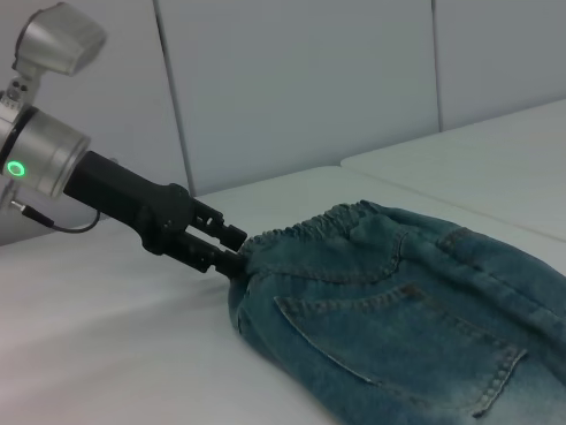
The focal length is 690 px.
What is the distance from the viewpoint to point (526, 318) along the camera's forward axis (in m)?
0.441

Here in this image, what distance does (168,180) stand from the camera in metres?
0.874

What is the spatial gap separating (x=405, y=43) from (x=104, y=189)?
56.3 cm

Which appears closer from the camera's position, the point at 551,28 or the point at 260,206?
the point at 260,206

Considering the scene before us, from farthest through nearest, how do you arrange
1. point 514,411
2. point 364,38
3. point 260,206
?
1. point 364,38
2. point 260,206
3. point 514,411

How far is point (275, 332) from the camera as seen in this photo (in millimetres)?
457

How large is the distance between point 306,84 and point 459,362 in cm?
56.1

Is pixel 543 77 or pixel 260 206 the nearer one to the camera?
pixel 260 206

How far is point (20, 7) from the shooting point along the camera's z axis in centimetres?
75.9

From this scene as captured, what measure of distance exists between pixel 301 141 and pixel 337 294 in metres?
0.444

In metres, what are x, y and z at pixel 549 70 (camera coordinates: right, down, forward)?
(0.414, -0.220, 1.066)

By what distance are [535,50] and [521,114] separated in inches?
3.89

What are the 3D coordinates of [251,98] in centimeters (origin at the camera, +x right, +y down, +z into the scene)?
(-4.0, -14.5, 88.7)

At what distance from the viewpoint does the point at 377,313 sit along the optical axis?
48.4cm

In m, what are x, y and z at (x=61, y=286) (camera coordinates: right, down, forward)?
(-0.202, 0.067, 0.656)

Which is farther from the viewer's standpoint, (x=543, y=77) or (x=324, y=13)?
(x=543, y=77)

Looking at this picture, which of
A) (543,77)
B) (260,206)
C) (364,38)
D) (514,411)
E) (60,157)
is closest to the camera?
(514,411)

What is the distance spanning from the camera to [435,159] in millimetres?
893

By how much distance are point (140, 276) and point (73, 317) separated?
0.080m

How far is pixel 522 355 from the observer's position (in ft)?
1.355

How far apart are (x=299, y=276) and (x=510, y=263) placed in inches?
6.10

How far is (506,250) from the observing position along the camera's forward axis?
487 millimetres

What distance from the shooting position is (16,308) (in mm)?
622
